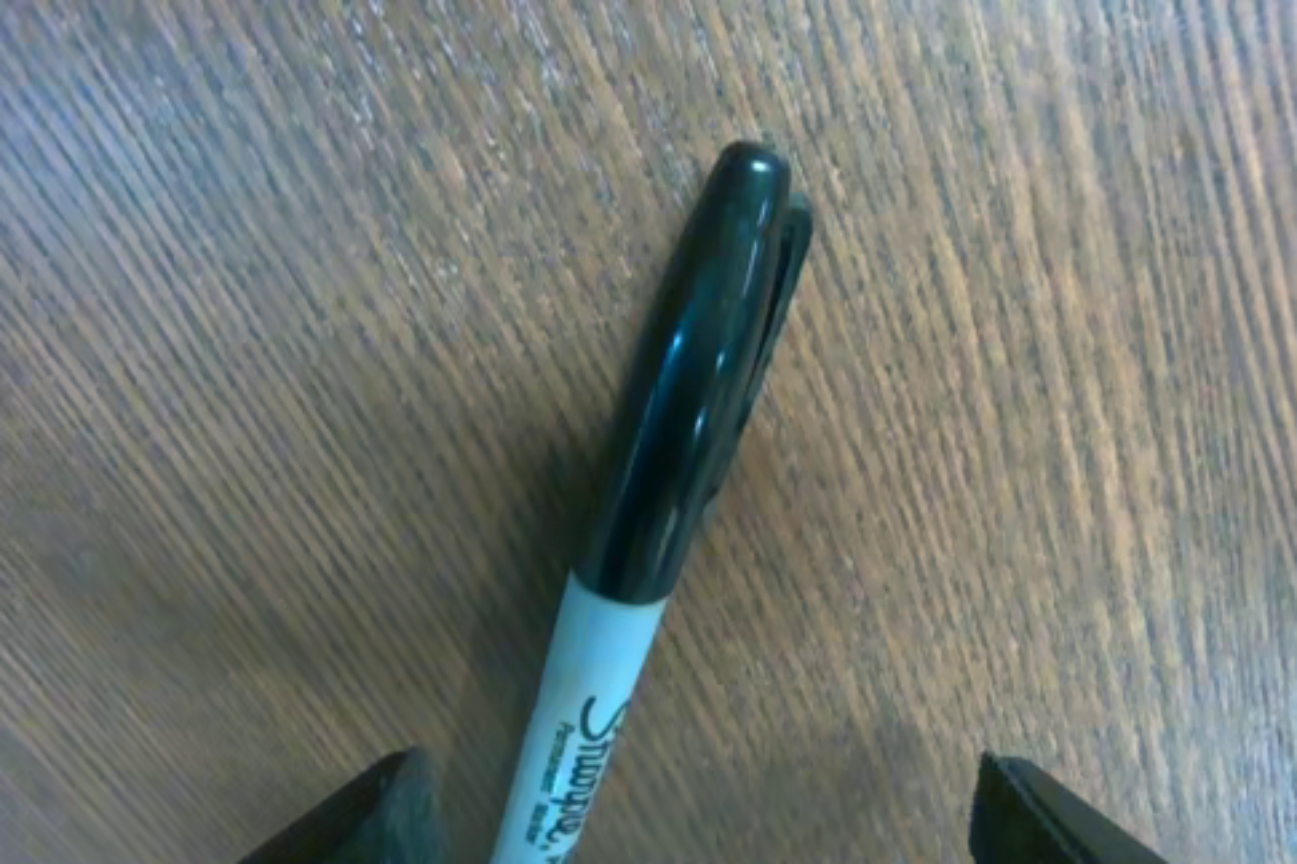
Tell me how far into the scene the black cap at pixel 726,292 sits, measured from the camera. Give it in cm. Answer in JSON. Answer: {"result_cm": 9.2}
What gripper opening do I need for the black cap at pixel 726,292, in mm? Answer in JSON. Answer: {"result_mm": 14}
